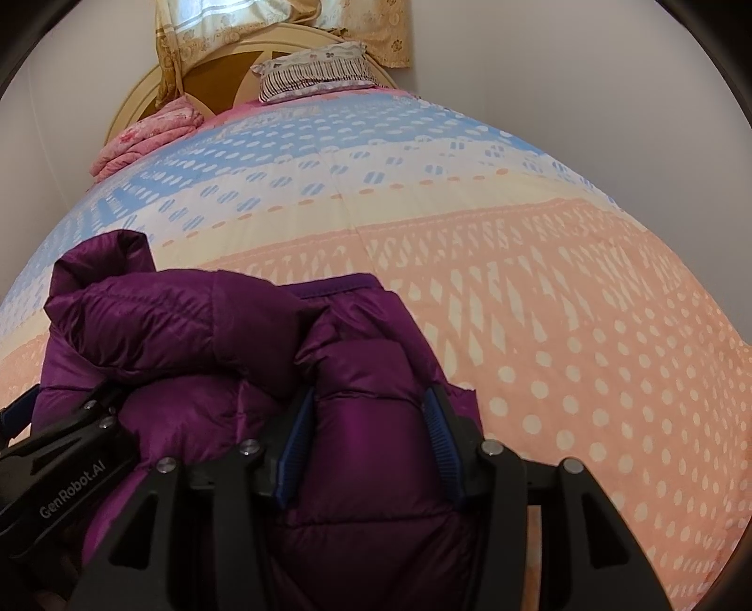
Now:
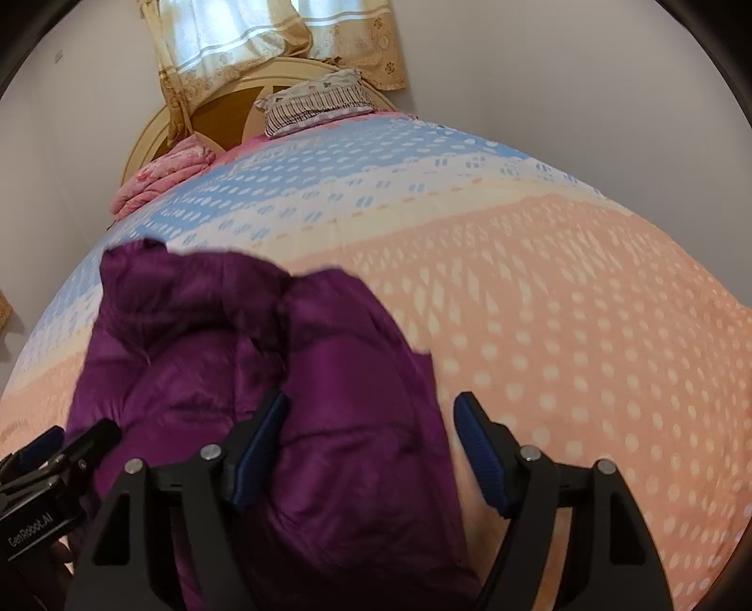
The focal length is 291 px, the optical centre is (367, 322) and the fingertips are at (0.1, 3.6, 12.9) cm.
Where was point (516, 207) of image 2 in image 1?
[547, 209]
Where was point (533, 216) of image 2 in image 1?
[565, 222]
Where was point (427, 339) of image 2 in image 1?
[469, 367]
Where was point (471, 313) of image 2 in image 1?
[516, 337]
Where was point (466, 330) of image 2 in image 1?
[513, 359]
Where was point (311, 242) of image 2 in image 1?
[312, 219]
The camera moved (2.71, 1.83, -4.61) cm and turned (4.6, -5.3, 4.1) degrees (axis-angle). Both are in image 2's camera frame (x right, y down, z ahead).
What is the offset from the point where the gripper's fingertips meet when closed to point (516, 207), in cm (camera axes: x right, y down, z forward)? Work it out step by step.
Same point in image 1: (547, 209)
Lens distortion: too large to triangulate
Depth by eye ≈ 26.6 cm
Right of the camera ≈ 16.2 cm
Down from the camera ≈ -12.4 cm
Offset = (right, down, depth) - fingertips = (16.2, -12.4, 26.6) - (0.1, 3.6, 12.9) = (16.1, -16.0, 13.7) cm
Between the fingers? no
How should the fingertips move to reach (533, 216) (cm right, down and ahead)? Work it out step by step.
Same point in image 1: (565, 222)
Lens distortion: too large to triangulate
Depth by eye ≈ 24.9 cm
Right of the camera ≈ 17.1 cm
Down from the camera ≈ -10.9 cm
Offset = (right, down, depth) - fingertips = (17.1, -10.9, 24.9) - (0.1, 3.6, 12.9) = (17.0, -14.5, 12.0) cm
Between the fingers? no
